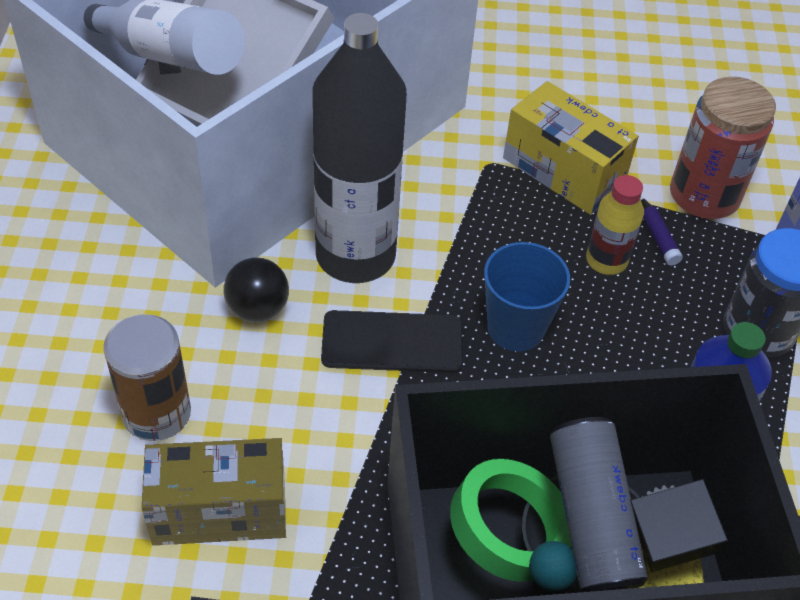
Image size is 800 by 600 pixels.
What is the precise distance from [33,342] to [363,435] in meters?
0.350

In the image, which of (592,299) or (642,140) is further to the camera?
(642,140)

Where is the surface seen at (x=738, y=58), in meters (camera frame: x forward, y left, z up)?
(1.487, -0.436, 0.311)

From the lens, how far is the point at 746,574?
3.219 feet

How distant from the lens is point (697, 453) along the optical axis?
1.080m

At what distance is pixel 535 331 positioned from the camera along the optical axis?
1153 mm

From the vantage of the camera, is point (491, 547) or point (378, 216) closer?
point (491, 547)

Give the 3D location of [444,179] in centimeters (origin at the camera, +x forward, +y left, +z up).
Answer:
(133.2, -5.1, 13.9)

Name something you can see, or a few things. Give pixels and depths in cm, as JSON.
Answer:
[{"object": "cup", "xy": [523, 286], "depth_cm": 119.8}]

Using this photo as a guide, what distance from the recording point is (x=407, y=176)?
4.372ft

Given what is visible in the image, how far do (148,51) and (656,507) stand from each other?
0.651 meters

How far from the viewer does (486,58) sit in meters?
1.465

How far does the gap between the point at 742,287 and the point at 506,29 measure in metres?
0.526

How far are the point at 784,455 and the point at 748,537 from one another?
18.1 cm

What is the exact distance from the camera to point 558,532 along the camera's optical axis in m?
0.980

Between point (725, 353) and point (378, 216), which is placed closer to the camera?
point (725, 353)

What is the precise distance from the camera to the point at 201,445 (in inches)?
40.10

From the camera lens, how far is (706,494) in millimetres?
908
